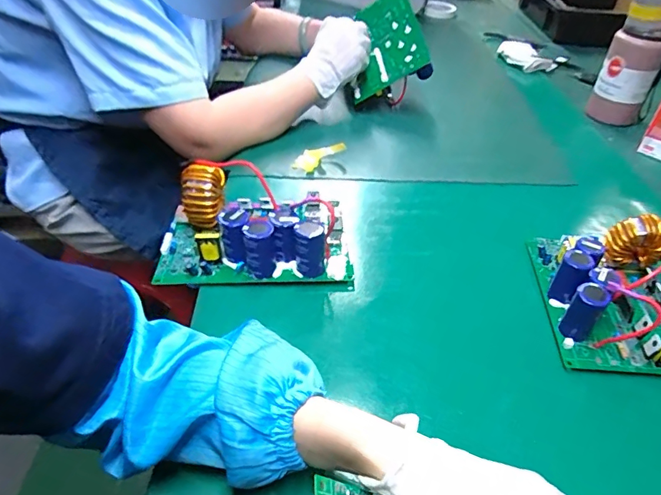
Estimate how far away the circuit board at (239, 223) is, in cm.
46.7
